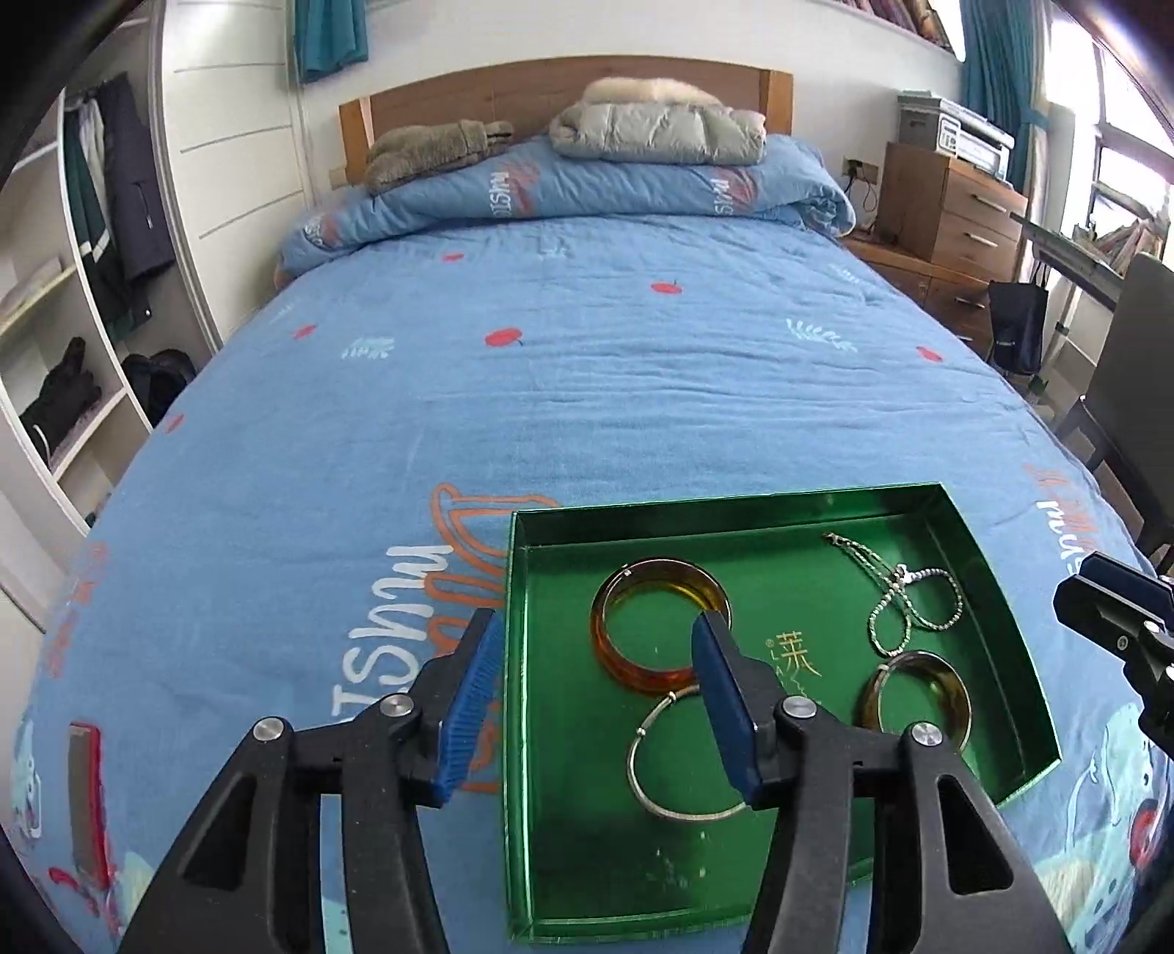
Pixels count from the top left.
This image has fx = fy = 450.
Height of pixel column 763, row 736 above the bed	14.3 centimetres
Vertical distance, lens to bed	22.4 centimetres
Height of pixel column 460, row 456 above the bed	0.0 centimetres
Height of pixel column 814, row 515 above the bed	1.5 centimetres
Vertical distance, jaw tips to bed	10.5 centimetres
